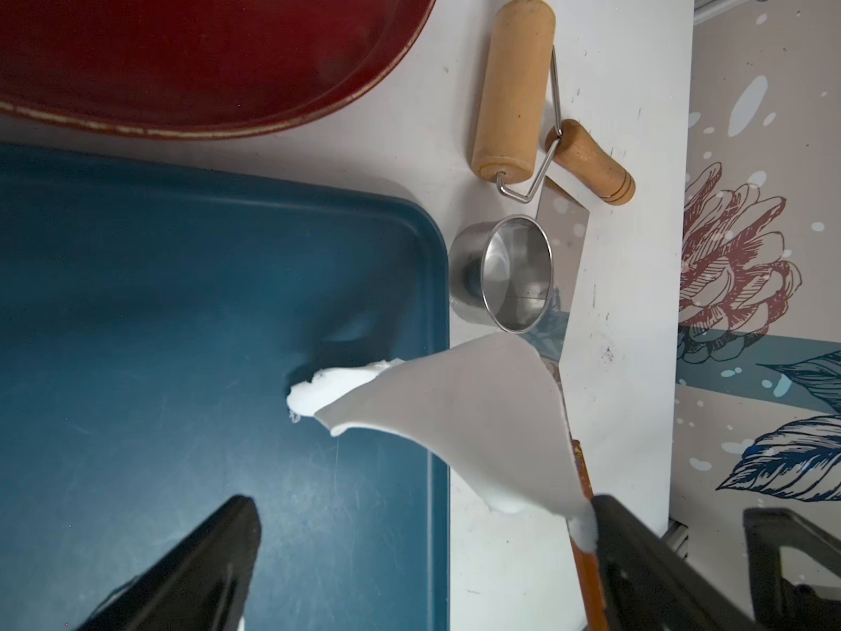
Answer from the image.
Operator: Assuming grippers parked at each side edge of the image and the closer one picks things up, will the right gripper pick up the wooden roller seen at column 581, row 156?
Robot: yes
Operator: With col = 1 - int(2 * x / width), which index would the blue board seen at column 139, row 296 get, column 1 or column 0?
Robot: column 1
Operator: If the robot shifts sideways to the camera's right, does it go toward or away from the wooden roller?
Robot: toward
